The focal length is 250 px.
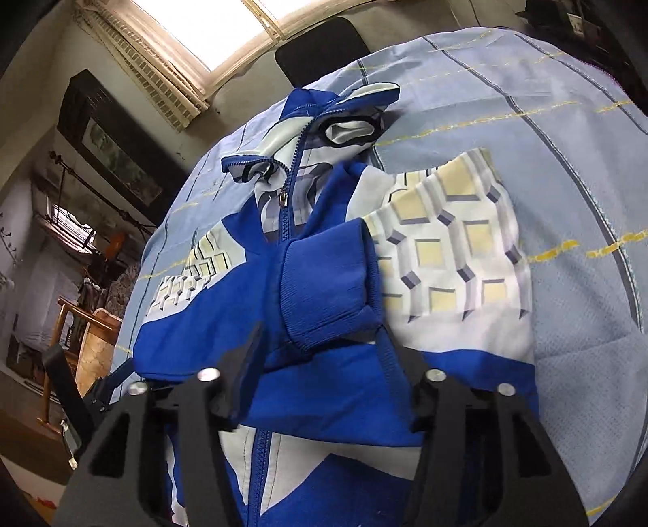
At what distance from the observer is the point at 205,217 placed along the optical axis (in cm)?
37.3

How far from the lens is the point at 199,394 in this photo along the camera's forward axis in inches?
2.38

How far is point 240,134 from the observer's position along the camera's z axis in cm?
52.8

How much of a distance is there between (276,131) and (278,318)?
240mm

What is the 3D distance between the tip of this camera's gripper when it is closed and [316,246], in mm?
49

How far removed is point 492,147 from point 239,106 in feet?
4.67

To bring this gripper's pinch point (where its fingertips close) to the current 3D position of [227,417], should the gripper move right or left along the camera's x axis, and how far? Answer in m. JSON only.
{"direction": "left", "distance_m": 0.027}

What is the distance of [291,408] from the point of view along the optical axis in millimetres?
121

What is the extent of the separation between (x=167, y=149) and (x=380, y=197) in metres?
1.82

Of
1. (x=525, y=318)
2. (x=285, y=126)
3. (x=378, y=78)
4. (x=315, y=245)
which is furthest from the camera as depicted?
(x=378, y=78)

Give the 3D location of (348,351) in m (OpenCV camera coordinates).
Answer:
(0.015, 0.045, 0.126)

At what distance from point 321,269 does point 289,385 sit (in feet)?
0.23

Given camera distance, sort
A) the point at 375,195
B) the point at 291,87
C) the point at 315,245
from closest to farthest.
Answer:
the point at 315,245 → the point at 375,195 → the point at 291,87

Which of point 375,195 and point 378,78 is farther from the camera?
point 378,78

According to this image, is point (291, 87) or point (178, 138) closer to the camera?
point (291, 87)

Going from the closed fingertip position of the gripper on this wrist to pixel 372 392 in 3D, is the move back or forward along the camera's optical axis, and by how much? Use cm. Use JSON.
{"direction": "back", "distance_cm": 2.0}

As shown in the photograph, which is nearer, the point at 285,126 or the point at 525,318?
the point at 525,318

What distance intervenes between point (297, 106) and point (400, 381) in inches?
12.57

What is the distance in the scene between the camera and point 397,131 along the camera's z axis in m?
0.21

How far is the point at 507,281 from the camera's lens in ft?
0.31

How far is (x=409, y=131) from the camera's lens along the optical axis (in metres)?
0.21

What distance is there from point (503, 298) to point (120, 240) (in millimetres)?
3067

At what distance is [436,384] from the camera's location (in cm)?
6.7

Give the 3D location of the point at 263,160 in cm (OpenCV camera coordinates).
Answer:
(-5.7, -10.3, 22.4)

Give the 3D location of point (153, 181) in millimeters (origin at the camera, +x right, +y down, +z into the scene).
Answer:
(-1174, -595, 1381)

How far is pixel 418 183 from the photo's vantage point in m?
0.16

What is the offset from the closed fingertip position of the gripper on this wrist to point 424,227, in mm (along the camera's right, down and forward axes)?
(58, -59, 4)
